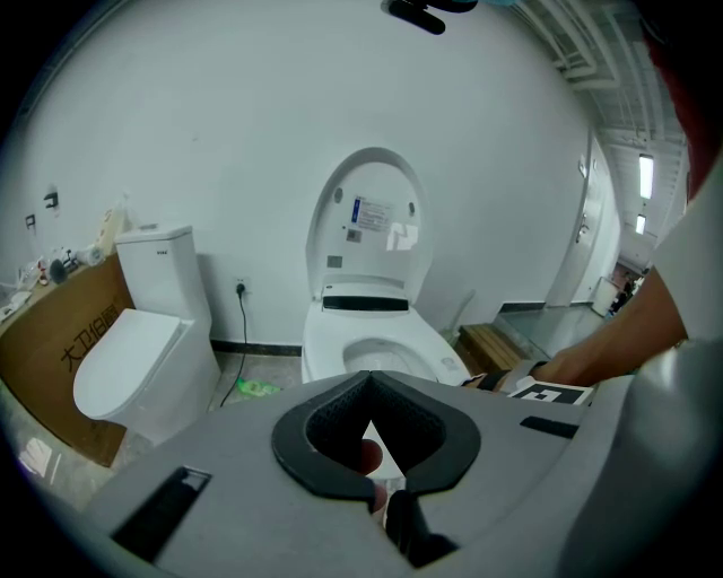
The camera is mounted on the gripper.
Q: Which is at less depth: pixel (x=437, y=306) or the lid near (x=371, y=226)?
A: The lid near (x=371, y=226).
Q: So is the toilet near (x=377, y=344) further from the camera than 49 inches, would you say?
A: No.
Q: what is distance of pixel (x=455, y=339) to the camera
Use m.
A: 1.018 meters.
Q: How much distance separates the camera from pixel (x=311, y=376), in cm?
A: 38.0 centimeters.
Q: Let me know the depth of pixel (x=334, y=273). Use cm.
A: 58.7 centimeters.
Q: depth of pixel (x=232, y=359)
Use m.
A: 0.779 meters.
